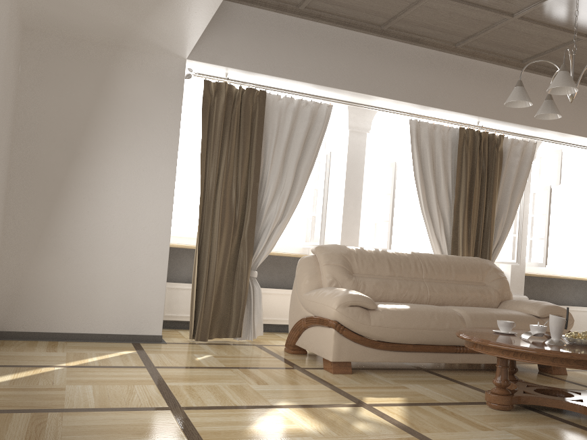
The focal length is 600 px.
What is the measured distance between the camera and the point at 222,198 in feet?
16.7

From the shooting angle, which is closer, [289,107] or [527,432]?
[527,432]

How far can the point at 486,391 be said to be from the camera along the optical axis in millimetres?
3363

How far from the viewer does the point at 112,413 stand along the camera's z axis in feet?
8.78

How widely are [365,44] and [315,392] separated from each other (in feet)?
11.1

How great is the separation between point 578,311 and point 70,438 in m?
6.65

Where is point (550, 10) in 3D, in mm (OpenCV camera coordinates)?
(2059, -1682, 4792)

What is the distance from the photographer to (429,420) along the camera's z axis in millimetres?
2945

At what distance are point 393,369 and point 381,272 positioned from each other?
82cm

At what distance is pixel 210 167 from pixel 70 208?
1.16 meters

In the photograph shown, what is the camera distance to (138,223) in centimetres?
475

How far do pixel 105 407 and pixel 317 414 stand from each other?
100cm

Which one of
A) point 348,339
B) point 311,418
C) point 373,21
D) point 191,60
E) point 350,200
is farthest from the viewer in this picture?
point 350,200

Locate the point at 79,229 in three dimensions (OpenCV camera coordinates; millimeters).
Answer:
(-1627, 70, 4603)

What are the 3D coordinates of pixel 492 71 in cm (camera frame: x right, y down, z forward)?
(199, -149, 597)

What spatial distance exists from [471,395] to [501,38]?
3374 millimetres

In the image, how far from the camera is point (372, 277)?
4760 mm

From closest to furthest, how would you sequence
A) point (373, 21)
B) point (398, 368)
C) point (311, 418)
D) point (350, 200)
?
point (311, 418) → point (398, 368) → point (373, 21) → point (350, 200)

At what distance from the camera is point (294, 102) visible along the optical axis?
214 inches

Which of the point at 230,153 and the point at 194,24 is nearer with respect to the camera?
the point at 194,24

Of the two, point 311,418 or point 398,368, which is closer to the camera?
point 311,418

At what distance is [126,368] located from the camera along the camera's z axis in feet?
12.1

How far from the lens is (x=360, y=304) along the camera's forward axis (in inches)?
161
